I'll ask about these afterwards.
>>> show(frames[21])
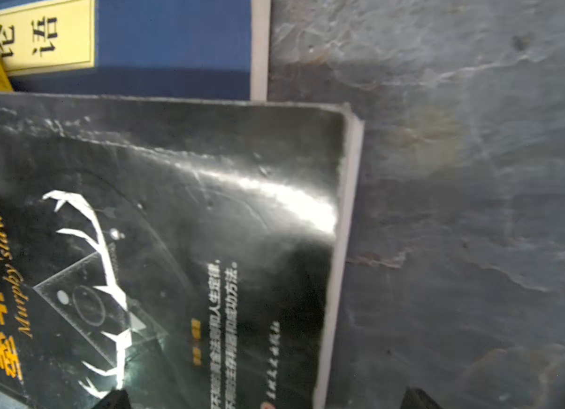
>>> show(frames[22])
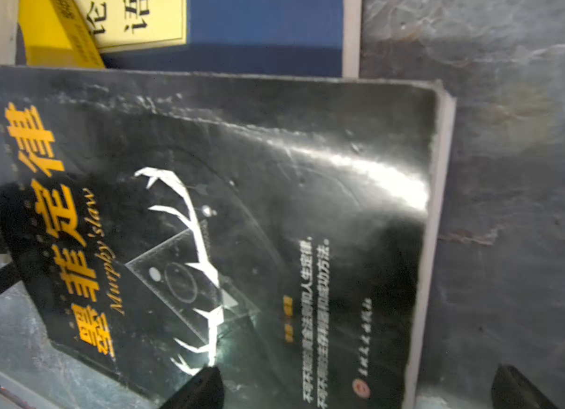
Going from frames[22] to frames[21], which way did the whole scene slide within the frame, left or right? left
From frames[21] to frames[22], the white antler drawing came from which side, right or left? left
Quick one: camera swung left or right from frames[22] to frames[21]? right
